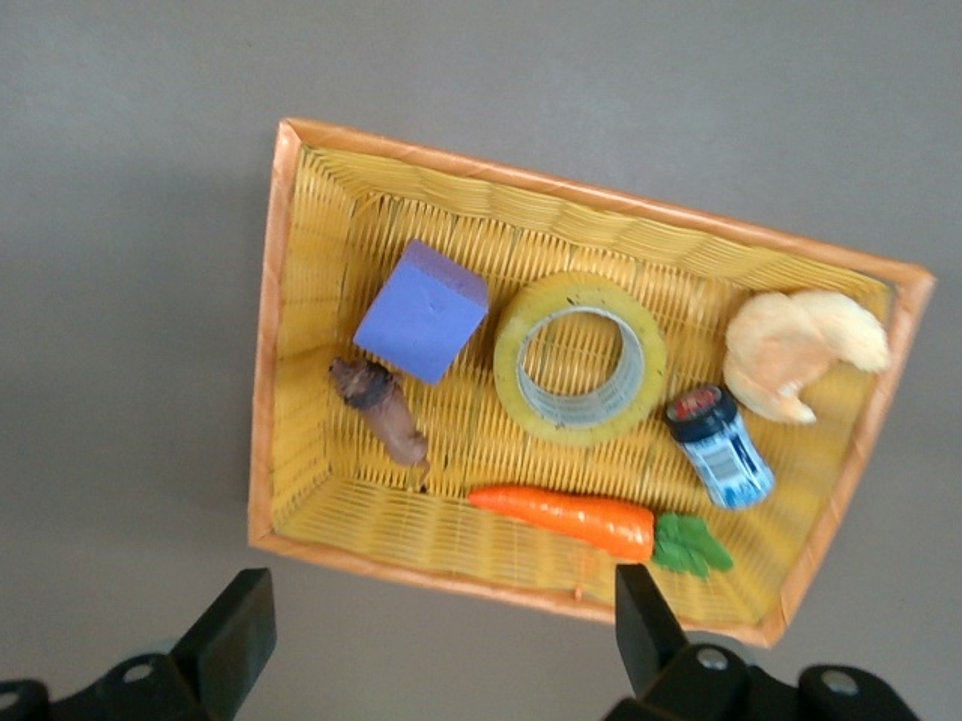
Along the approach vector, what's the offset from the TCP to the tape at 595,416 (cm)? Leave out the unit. 23.1
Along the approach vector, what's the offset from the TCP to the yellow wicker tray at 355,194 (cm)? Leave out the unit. 22.9
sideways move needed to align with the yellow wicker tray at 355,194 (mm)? 70 to the left
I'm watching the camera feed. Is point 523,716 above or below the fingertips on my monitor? below
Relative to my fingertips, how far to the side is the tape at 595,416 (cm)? 8.9 to the right
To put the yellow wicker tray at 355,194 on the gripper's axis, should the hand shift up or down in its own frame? up
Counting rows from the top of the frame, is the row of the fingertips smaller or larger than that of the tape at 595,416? larger
